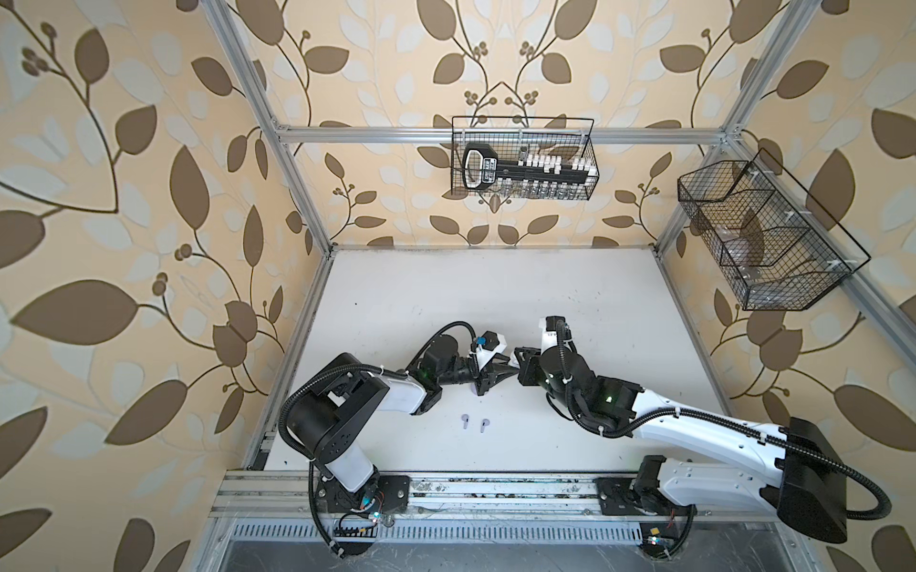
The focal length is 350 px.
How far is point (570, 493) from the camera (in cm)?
76.3
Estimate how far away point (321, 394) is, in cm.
48.6
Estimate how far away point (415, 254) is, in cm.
122.0
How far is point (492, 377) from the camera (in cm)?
74.9
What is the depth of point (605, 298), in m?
1.095
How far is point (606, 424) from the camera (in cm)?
54.8
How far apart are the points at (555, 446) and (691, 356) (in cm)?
47.3
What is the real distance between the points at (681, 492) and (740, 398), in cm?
45.6
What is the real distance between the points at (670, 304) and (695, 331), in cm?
10.6
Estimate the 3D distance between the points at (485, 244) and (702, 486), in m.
0.897
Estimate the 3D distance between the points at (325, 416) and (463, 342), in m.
0.311
